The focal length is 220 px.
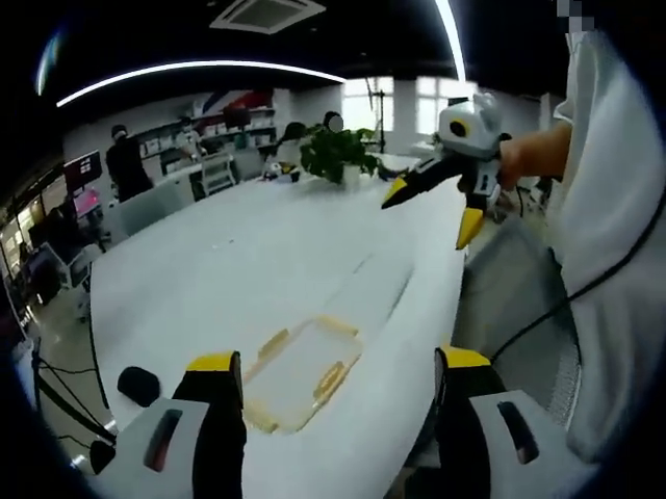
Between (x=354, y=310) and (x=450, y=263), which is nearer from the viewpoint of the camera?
(x=354, y=310)

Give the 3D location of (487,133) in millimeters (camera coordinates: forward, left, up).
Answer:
(192, -179, 141)

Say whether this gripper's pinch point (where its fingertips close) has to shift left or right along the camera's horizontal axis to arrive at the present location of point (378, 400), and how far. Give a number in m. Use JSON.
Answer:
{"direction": "right", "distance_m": 0.053}

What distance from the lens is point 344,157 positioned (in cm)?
85.5

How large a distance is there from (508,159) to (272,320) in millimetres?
451

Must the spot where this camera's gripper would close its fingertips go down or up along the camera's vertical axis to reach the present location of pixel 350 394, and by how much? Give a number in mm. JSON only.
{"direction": "down", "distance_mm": 135}

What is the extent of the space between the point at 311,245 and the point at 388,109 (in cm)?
565.0

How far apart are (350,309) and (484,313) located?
24.4cm

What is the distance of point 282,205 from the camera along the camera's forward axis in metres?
0.82

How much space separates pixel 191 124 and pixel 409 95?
16.687 ft

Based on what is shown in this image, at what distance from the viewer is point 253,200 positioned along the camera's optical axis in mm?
911

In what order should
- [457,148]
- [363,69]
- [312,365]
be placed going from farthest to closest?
1. [363,69]
2. [312,365]
3. [457,148]

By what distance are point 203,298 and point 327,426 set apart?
13.74 inches

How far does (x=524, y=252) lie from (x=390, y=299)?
26.9cm

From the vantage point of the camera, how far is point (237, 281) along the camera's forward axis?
444 millimetres

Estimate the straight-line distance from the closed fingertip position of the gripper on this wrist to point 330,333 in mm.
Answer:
222

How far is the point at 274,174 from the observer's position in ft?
3.94

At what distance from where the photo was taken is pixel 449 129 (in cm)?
22.1

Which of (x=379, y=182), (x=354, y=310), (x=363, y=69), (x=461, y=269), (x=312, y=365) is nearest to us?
(x=312, y=365)

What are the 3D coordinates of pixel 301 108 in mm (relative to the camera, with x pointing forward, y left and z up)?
(5478, 1101, 4211)

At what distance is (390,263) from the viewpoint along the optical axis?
1.584 feet

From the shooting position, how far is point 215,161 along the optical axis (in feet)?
8.03

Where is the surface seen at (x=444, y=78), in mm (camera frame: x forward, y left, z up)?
(3578, -2533, 4115)

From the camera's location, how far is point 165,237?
25.68 inches

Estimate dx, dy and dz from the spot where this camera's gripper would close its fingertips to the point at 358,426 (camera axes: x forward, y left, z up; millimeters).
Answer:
(78, -27, -161)

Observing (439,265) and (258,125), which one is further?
(258,125)

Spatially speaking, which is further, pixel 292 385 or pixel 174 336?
pixel 174 336
